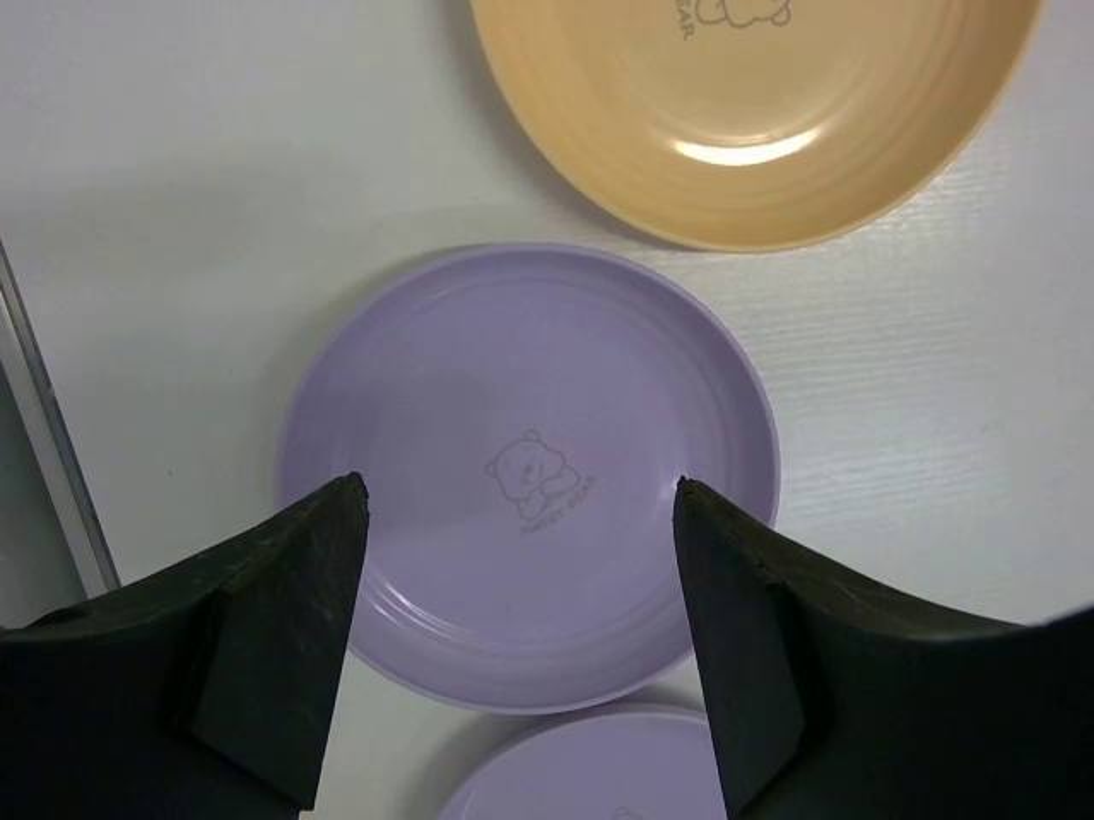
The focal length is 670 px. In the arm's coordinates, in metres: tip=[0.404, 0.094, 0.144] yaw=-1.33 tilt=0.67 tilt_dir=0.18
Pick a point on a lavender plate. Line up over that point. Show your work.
Lavender plate: at (522, 400)
Spot straight below the gripper: (521, 394)
Error right in the picture ~ 0.000 m
Error up in the picture ~ -0.002 m
Picture right, in the arm's axes = (cos(yaw), sin(yaw)) = (cos(-1.33), sin(-1.33)) = (0.238, -0.971)
Picture up, in the arm's axes = (-sin(yaw), cos(yaw)) = (0.971, 0.238)
Move = error right * picture right + error up * picture up = 0.000 * (0.238, -0.971) + (-0.002) * (0.971, 0.238) = (-0.002, 0.000) m
Target = tip + move = (0.404, 0.094) + (-0.002, 0.000) = (0.402, 0.094) m
Length of the move = sqrt((-0.002)**2 + 0.000**2) = 0.002 m
Lined up to begin with (within 0.02 m)? 0.002 < 0.02, so yes
